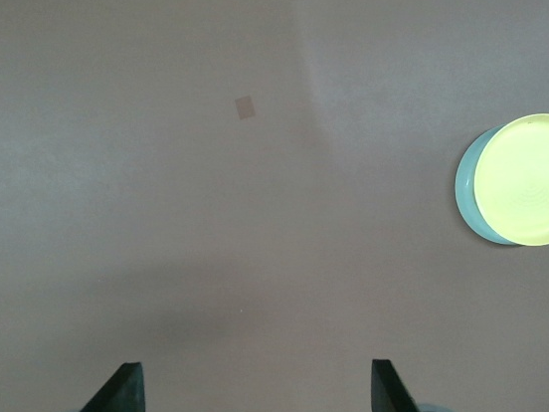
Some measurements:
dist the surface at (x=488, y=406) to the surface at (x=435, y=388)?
9.4 cm
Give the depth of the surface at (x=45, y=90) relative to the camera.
57.1 cm
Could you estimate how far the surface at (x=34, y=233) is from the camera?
58.9 cm
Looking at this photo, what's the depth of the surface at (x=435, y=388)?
59.5 cm
